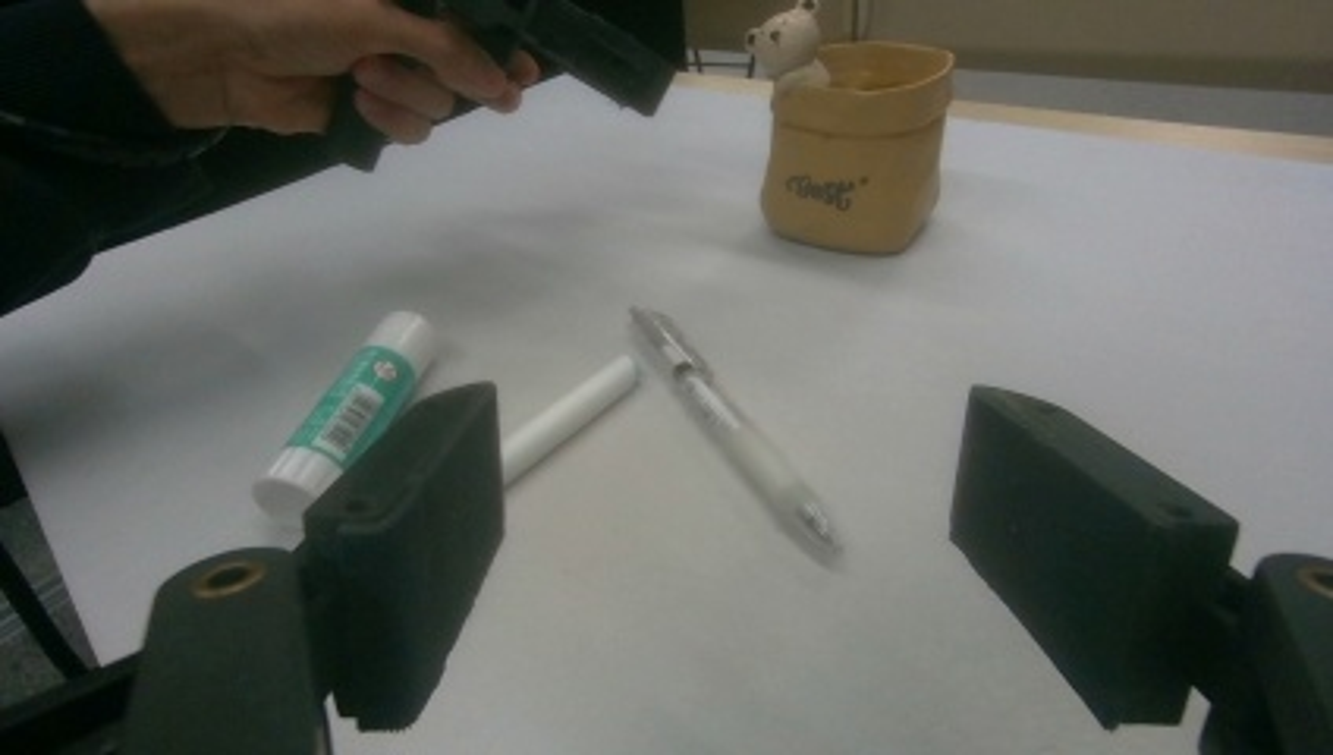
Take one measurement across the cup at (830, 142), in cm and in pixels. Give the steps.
True size ≈ 7.4 cm
Edge pixels: (770, 136), (939, 155)
Size in the image = √((939 − 770)² + (155 − 136)²) = 170 px
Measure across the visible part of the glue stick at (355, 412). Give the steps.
True size ≈ 9.6 cm
Edge pixels: (271, 518), (428, 321)
Size in the image = √((428 − 271)² + (518 − 321)²) = 252 px
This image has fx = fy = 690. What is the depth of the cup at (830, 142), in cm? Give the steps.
Distance = focal length × true size ÷ size in the image = 690 × 7.4 ÷ 170 = 30.0 cm
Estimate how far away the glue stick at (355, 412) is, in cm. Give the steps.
Distance = focal length × true size ÷ size in the image = 690 × 9.6 ÷ 252 = 26.3 cm
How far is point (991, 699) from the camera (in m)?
0.157
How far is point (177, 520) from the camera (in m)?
0.236
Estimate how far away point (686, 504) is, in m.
0.215
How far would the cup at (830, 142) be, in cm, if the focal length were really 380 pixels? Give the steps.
Distance = focal length × true size ÷ size in the image = 380 × 7.4 ÷ 170 = 16.5 cm
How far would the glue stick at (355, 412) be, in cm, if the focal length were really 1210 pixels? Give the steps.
Distance = focal length × true size ÷ size in the image = 1210 × 9.6 ÷ 252 = 46.1 cm
